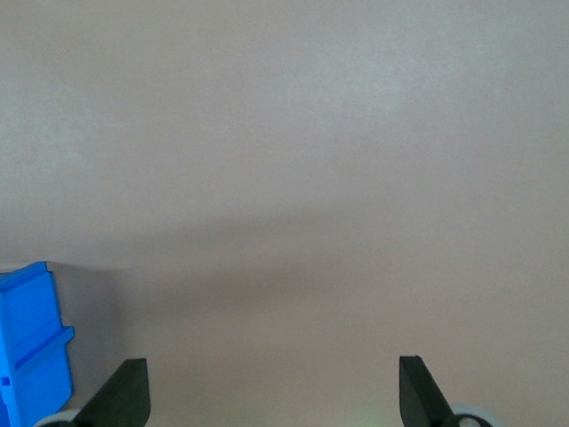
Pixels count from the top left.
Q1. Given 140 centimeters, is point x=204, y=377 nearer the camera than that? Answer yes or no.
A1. yes

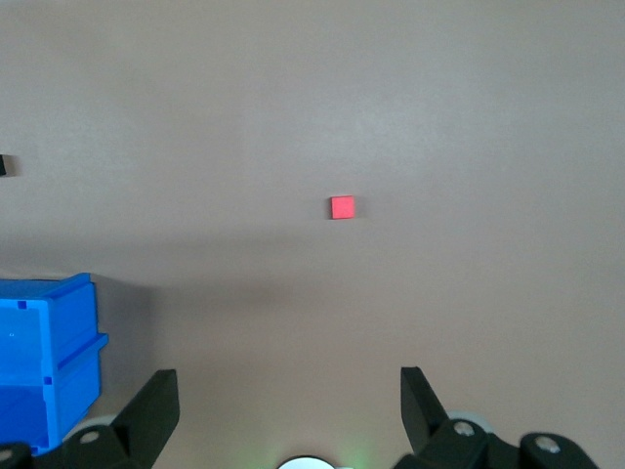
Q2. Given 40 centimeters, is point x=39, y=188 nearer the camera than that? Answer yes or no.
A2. no

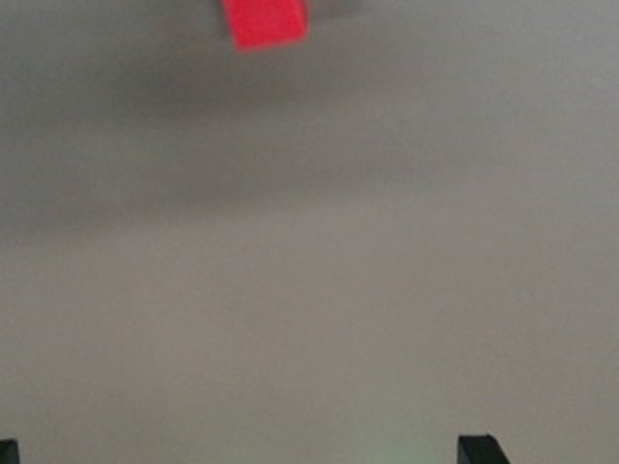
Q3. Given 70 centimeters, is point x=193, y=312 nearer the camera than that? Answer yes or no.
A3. yes

